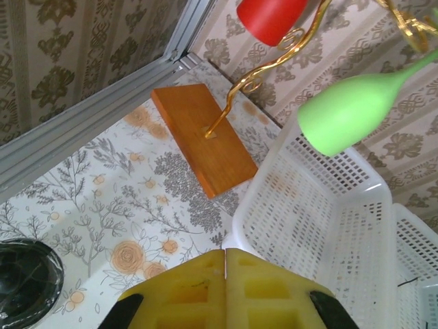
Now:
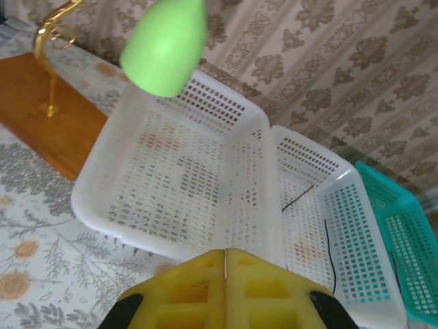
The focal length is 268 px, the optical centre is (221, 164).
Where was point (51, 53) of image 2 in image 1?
[214, 86]
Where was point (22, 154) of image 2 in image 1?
[180, 164]
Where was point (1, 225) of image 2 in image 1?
[158, 220]
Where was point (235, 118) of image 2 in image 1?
[354, 184]
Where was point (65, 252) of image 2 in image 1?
hidden
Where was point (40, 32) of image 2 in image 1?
[242, 80]
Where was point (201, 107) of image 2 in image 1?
[325, 164]
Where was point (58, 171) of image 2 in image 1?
[202, 186]
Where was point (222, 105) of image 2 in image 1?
[347, 168]
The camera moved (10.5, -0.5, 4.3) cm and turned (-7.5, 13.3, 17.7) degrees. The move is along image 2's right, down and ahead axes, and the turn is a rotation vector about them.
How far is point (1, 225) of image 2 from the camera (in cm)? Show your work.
Match in image 1: (158, 220)
Lens distortion: small
Without the rotation = (158, 220) rotated by (7.5, -13.3, -17.7) degrees = (107, 215)
Shift in x = 107 - 1 = 106 px
Pixels from centre = 107 - 221 = -114 px
Depth = (focal length × move right - pixels from centre × move ahead) / shift = (268 × 10.5 - (-114) × 4.3) / 106 = (2814 - (-490.2)) / 106 = 3304.2 / 106 = 31.2 cm
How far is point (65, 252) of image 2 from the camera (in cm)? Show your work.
Match in image 1: hidden, so can't triangulate
Estimated depth ≈ 32.6 cm
